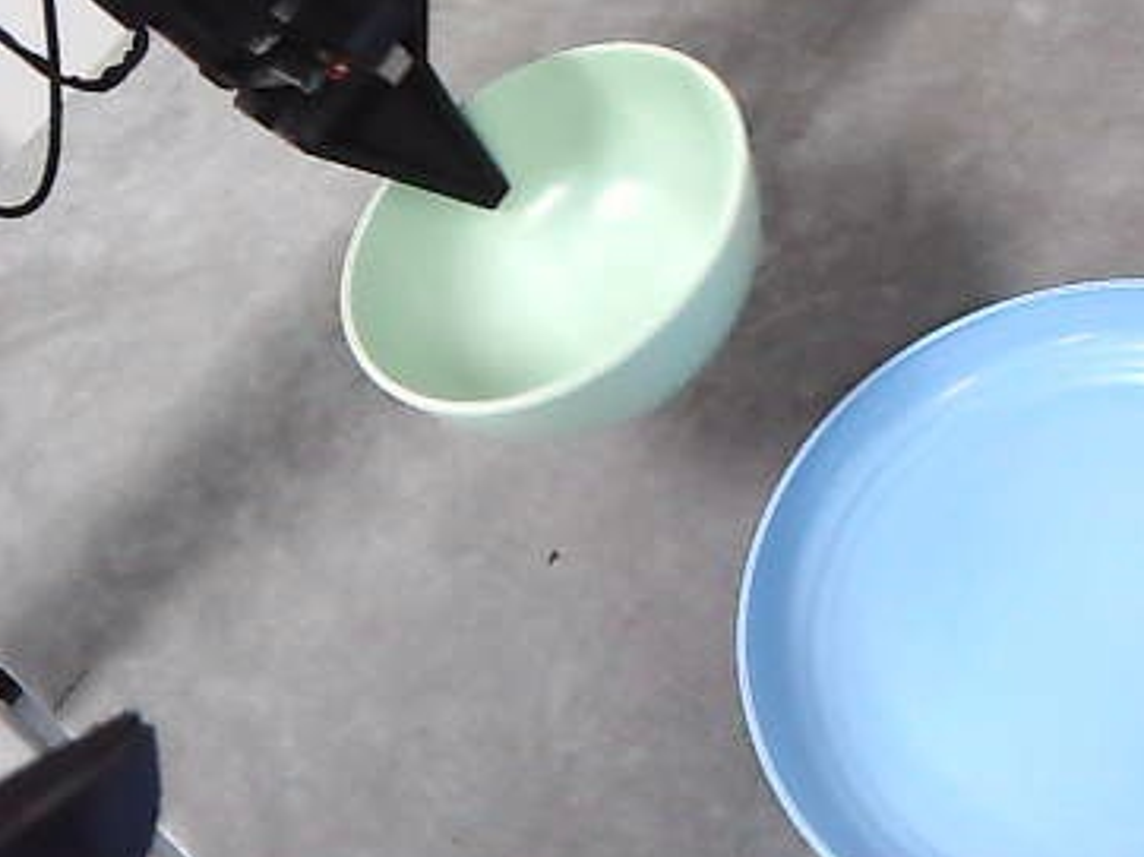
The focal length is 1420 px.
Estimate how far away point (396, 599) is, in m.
0.504
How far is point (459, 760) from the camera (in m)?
0.458
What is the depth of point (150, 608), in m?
0.555
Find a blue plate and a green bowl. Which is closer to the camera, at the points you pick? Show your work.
Blue plate: at (1120, 510), depth: about 40.6 cm
Green bowl: at (560, 308), depth: about 46.4 cm
Depths: 40.6 < 46.4
Closer to the camera: blue plate
